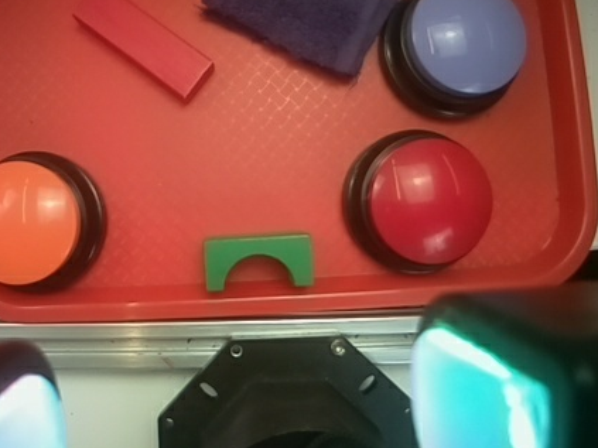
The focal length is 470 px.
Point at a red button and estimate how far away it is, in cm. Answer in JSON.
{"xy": [424, 198], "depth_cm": 26.7}
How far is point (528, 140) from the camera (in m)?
0.30
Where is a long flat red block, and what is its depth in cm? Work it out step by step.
Location: (143, 38)
Edges: (127, 60), (157, 21)
Size in the image = sqrt((157 - 127)**2 + (60 - 21)**2) = 49 px
Actual size ~ 3.1 cm
Distance = focal length * actual size / size in the image = 470 * 3.1 / 49 = 29.7 cm
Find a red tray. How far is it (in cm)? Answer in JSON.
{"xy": [236, 184], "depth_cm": 29.5}
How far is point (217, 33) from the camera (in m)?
0.30
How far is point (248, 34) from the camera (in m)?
0.30
